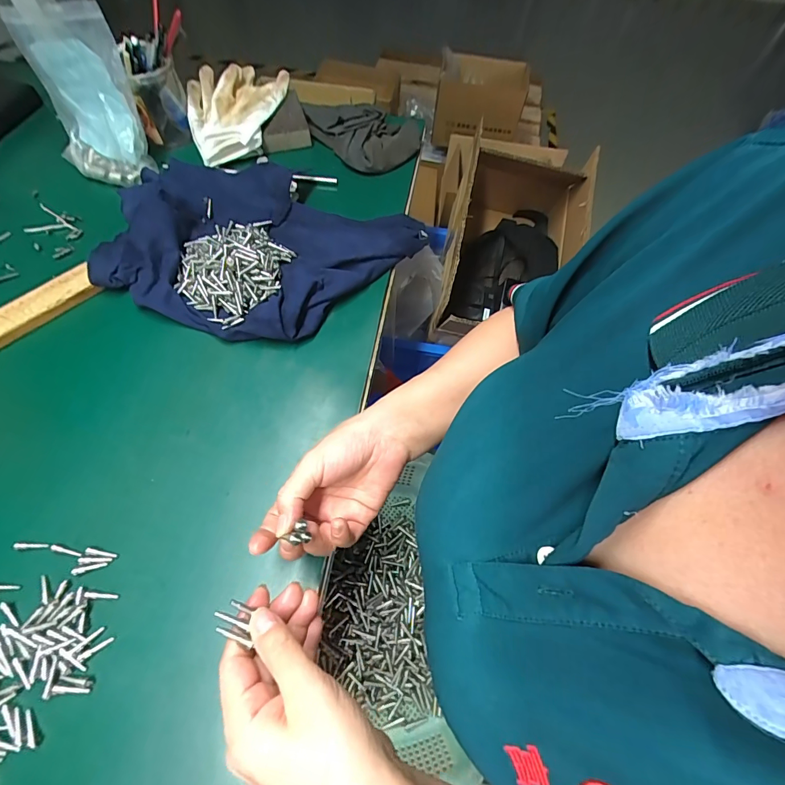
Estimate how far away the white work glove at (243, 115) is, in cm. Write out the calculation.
Edge pixels: (232, 63), (232, 161)
Physical size ≈ 13.8 cm
Size in the image = 161 − 63 = 98 px
Focal length ≈ 400 px
Depth = focal length × physical size / size in the image = 400 × 13.8 / 98 = 56.3 cm
